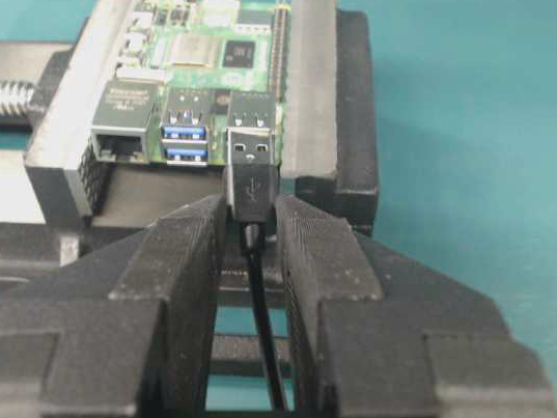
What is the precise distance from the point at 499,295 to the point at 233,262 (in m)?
0.103

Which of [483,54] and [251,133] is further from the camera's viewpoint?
[483,54]

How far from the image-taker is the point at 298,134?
22.0 centimetres

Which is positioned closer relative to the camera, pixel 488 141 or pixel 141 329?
pixel 141 329

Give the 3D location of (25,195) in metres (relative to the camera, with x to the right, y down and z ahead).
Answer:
(-0.088, -0.005, 0.233)

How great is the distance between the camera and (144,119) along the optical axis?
200 millimetres

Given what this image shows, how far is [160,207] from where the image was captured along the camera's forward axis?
22.9cm

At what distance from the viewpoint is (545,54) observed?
1.235 ft

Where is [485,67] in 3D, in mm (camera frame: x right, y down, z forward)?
(111, -76, 366)

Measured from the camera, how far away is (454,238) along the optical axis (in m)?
0.279

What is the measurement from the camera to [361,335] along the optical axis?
86mm

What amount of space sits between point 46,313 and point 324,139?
5.61 inches

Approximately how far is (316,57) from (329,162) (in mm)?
59

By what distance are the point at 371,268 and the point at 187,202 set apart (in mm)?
133

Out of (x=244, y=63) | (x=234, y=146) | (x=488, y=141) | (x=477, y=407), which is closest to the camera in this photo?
(x=477, y=407)

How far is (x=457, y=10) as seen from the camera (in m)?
0.407

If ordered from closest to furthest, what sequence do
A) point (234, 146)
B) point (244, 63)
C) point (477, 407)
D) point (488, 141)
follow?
point (477, 407) → point (234, 146) → point (244, 63) → point (488, 141)

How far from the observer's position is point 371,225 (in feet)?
0.735

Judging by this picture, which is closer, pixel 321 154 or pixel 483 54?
pixel 321 154

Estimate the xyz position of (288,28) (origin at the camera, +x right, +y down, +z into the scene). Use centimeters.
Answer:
(0.4, -7.1, 26.5)

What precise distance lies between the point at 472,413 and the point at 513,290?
0.201 metres

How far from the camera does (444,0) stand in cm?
41.5
